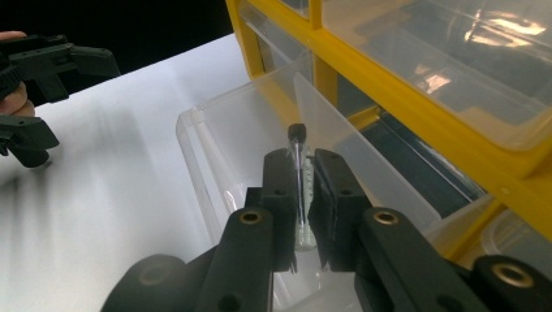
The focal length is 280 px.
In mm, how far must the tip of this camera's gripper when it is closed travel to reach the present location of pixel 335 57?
71

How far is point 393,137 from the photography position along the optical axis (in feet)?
0.787

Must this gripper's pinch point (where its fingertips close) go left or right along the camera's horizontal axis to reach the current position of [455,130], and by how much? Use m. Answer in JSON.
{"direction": "right", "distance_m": 0.055}

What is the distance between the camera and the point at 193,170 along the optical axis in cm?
13.5

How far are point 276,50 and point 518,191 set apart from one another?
16.0cm

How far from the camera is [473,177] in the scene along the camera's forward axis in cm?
9.8

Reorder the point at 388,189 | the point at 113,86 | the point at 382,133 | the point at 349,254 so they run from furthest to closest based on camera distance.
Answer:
the point at 113,86 → the point at 382,133 → the point at 388,189 → the point at 349,254

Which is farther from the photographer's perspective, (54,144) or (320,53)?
(54,144)

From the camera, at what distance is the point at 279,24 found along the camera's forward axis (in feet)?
0.629

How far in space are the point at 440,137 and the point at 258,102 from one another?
0.103m

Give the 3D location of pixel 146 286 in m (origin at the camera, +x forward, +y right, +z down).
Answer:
(0.050, -0.023, 0.024)

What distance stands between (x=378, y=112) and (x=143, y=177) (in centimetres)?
22.4

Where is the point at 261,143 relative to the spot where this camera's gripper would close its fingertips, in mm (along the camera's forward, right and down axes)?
(84, -19, -15)

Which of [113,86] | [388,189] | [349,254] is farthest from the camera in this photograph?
[113,86]

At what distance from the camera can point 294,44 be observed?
0.607 feet

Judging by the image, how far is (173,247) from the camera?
221 mm

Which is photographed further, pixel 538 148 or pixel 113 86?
pixel 113 86

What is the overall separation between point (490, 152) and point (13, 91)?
0.336m

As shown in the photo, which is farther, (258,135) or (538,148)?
(258,135)

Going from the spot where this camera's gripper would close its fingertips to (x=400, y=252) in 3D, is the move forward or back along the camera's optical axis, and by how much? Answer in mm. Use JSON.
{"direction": "back", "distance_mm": 56}

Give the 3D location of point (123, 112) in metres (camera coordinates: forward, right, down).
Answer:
(0.344, -0.186, -0.053)

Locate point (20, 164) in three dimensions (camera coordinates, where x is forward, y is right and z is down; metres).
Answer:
(0.310, -0.282, 0.010)

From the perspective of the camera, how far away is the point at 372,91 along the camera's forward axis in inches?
5.13

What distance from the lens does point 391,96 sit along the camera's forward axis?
0.120 metres

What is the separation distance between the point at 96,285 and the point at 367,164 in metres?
0.216

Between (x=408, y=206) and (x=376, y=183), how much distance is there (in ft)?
0.068

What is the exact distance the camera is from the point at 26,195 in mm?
281
